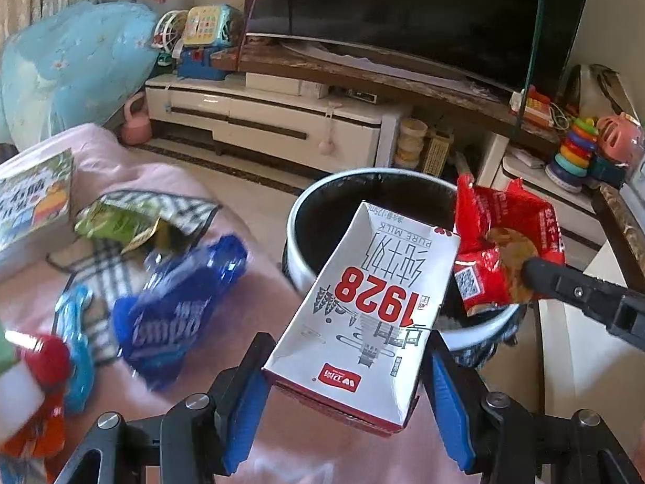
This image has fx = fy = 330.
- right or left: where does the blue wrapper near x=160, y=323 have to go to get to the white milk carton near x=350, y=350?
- Right.
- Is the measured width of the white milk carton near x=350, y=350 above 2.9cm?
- Yes.
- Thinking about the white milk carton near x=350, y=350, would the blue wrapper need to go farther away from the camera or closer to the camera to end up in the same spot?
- Closer.
